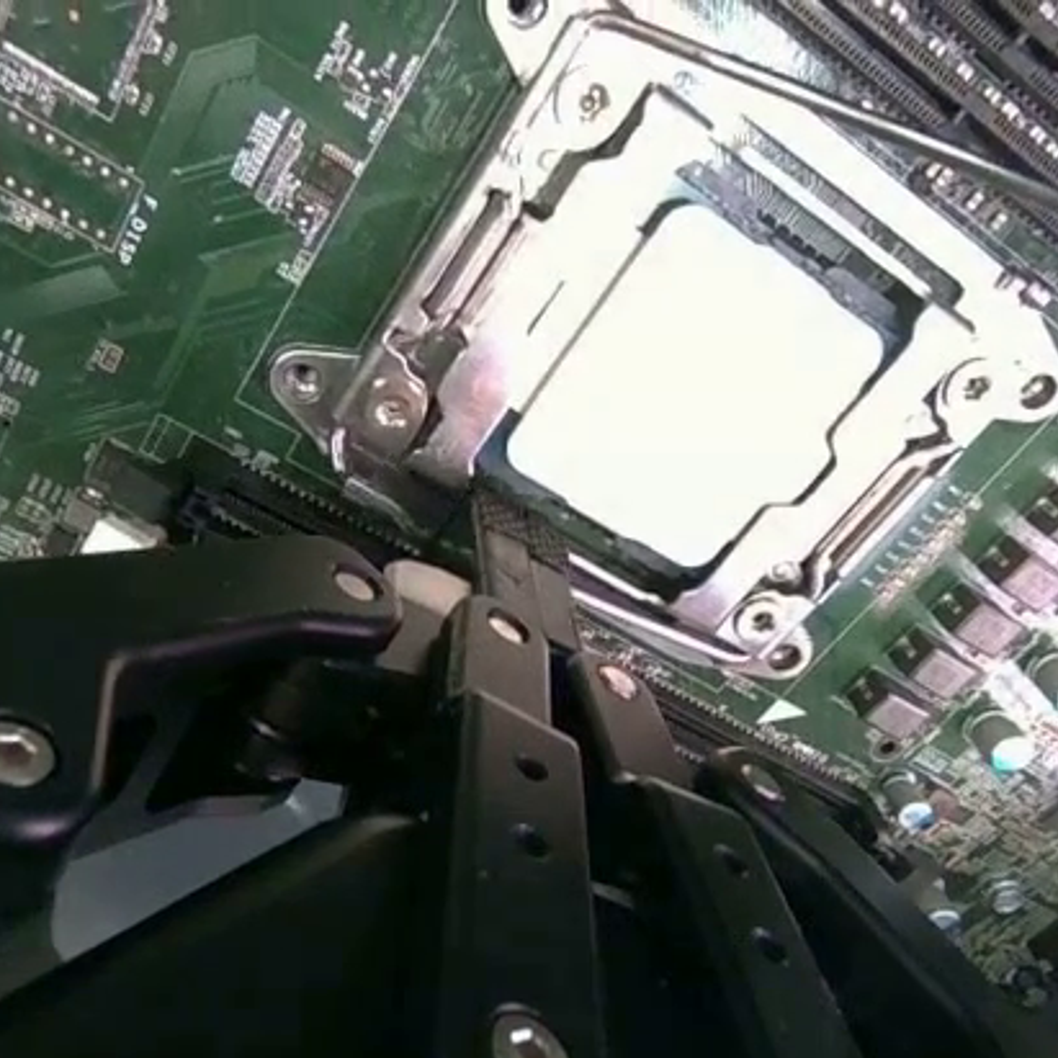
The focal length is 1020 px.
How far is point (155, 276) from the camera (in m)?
0.141
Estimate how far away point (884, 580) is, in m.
0.171
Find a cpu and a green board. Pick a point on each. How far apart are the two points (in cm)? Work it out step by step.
Cpu: at (698, 389), depth ≈ 14.4 cm
Green board: at (191, 178), depth ≈ 13.5 cm
Difference in the image plane ≈ 7.5 cm
Depth difference = 14.4 - 13.5 = 0.9 cm
Total distance = √(difference in the image plane² + depth difference²) = √(7.5² + 0.9²) = 7.6 cm
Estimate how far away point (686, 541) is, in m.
0.158
